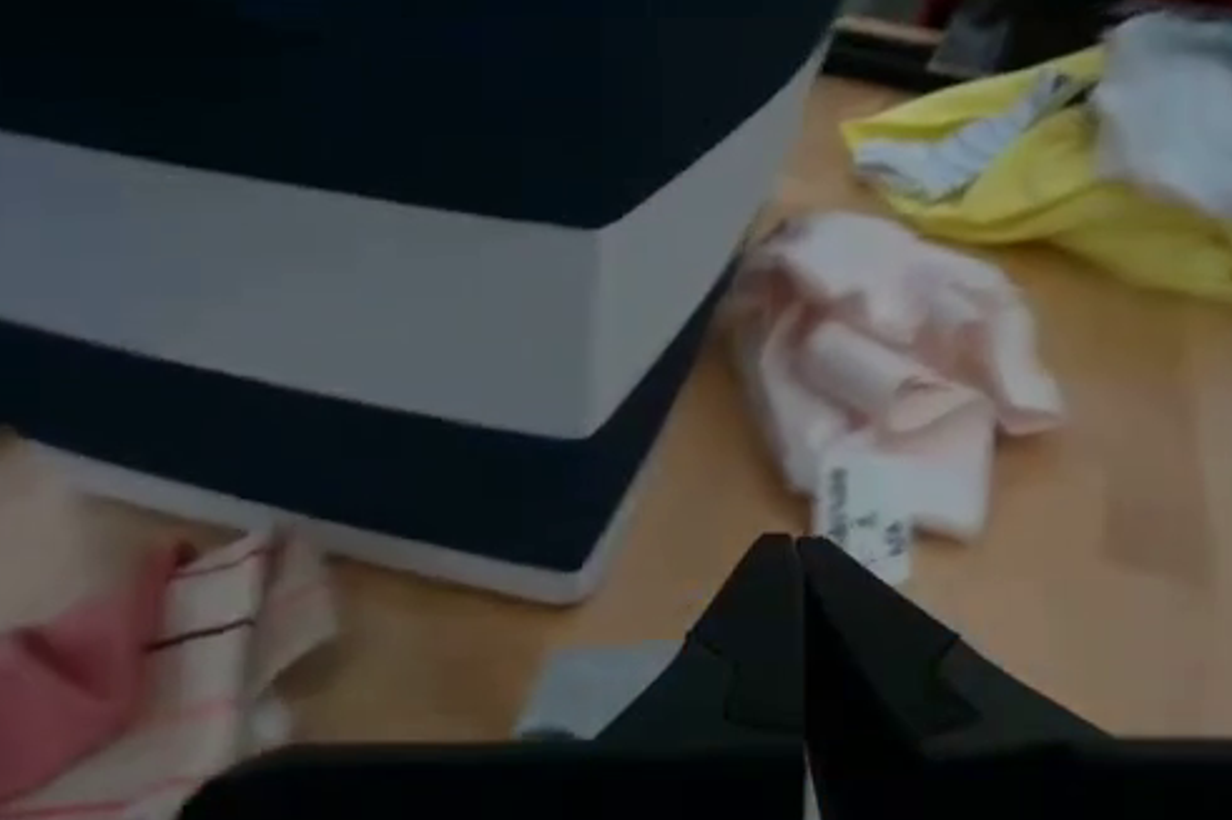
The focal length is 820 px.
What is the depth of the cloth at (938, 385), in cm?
37.0
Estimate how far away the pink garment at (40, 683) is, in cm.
21.8
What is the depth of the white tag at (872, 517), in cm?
31.9
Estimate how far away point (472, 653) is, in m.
0.270
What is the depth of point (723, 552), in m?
0.311
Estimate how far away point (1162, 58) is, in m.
0.456
